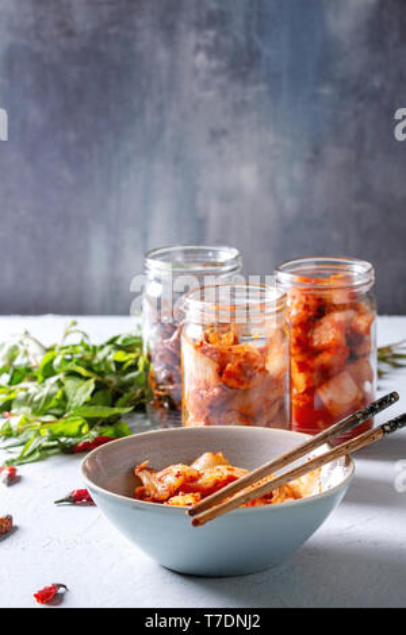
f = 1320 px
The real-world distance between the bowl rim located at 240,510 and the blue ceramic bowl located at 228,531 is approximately two centimetres.
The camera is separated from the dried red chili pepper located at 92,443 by one hundred eighteen centimetres.
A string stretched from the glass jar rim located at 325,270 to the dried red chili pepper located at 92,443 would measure twenty-seven centimetres.
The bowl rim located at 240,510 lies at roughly eighty-eight centimetres from the camera.
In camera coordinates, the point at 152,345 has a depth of one hundred twenty-five centimetres.
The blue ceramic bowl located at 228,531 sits eighty-eight centimetres from the camera.
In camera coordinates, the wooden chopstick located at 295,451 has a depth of ninety-two centimetres.
